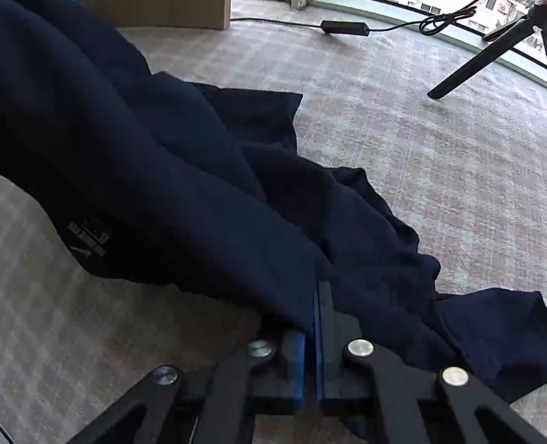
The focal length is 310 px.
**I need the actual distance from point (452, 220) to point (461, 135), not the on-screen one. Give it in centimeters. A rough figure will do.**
11

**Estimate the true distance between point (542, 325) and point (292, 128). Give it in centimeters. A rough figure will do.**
26

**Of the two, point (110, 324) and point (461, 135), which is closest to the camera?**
point (110, 324)

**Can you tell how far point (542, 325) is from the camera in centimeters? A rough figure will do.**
15

